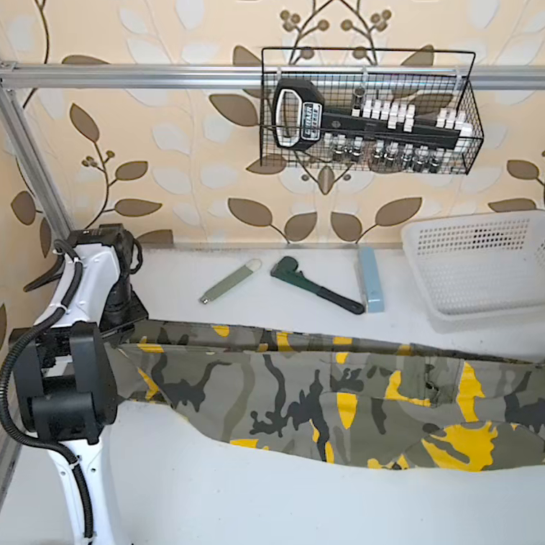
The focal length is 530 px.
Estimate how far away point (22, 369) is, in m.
0.569
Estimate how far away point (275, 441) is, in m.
0.928
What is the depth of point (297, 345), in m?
1.057
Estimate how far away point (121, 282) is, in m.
0.811
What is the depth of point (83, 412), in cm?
58.6
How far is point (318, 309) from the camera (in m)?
1.124
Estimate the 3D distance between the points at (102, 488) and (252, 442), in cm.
34.0
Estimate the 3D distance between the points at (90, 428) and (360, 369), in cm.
46.5
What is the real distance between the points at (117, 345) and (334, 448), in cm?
41.5
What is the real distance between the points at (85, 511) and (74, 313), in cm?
23.0
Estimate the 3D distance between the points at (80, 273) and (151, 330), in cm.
43.4
